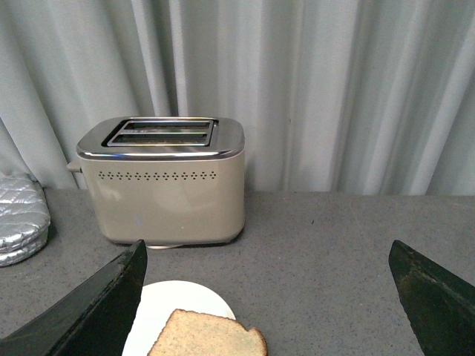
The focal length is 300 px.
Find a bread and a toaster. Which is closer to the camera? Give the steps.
Bread: at (211, 337), depth ≈ 34.0 cm
Toaster: at (162, 186), depth ≈ 42.9 cm
Comparison: 34.0 < 42.9
Answer: bread
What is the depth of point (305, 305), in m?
0.404
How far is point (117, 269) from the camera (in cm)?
8.1
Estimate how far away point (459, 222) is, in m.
0.561
